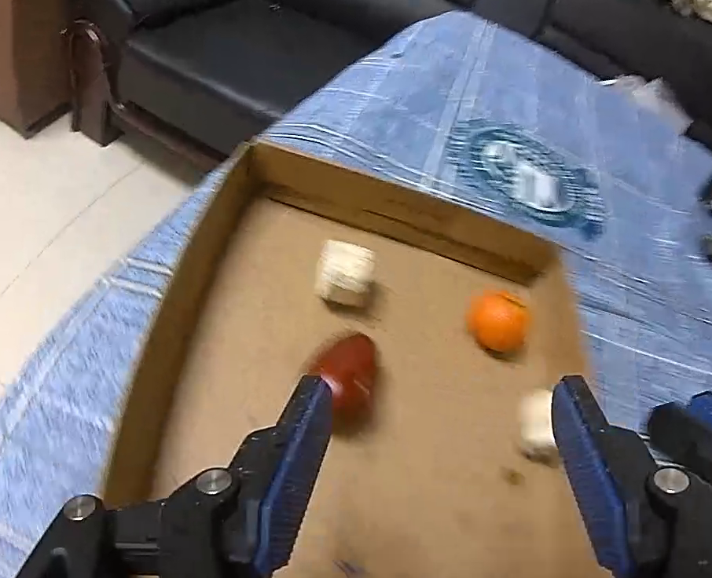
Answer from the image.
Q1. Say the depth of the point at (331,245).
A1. approx. 9.2 in

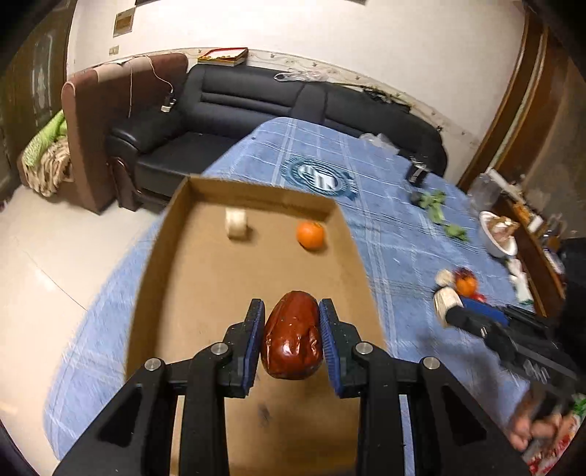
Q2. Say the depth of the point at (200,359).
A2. approx. 2.8 in

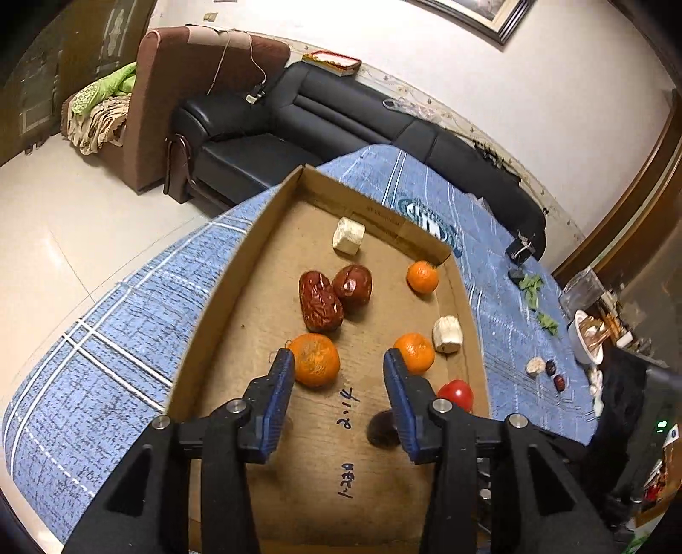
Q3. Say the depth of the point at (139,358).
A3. approx. 4.4 in

